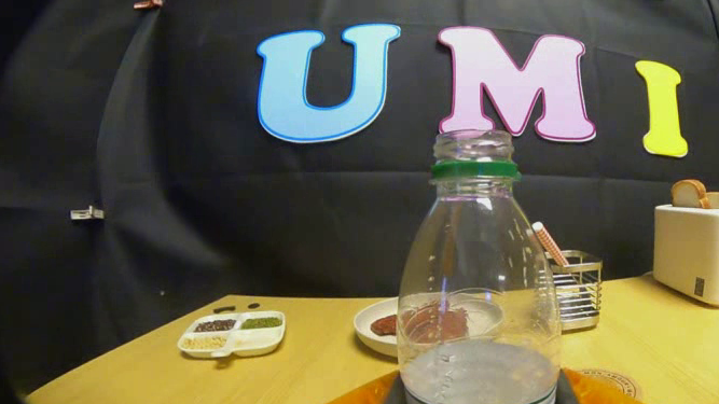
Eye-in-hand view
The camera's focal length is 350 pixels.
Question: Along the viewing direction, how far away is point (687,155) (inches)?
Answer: about 22.9 in

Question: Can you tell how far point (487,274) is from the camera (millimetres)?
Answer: about 98 mm

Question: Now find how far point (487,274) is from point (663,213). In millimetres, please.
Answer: about 546 mm

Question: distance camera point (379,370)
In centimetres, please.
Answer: about 32.0 cm

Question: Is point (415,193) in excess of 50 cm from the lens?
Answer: yes

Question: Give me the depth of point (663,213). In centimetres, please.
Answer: about 41.5 cm

